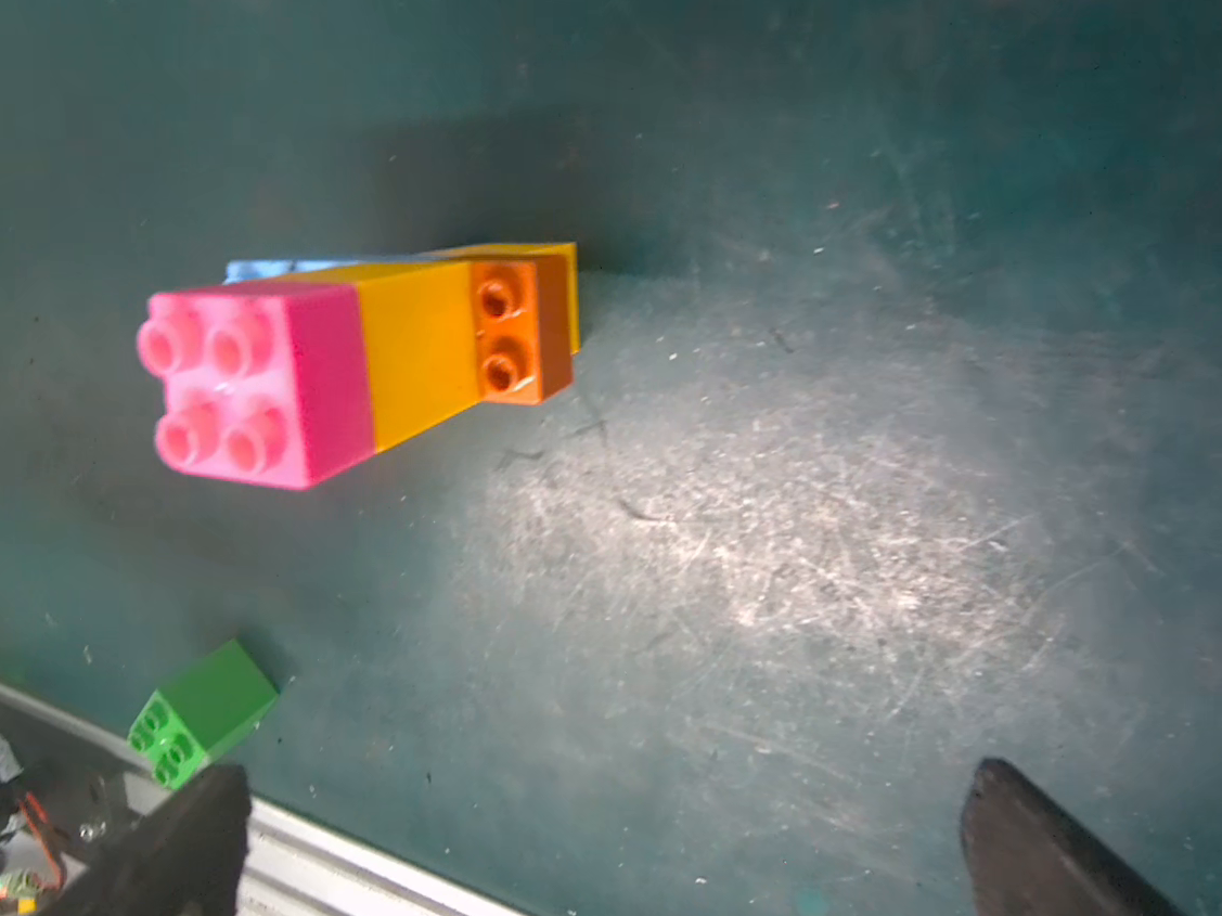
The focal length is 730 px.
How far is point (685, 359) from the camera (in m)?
0.218
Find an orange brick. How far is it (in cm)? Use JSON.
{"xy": [516, 287], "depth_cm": 17.3}
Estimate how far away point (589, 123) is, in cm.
21.4
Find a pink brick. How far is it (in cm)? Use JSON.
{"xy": [256, 350], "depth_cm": 12.4}
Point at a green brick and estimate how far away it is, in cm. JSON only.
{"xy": [197, 717], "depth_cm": 30.0}
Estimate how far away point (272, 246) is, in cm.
27.0
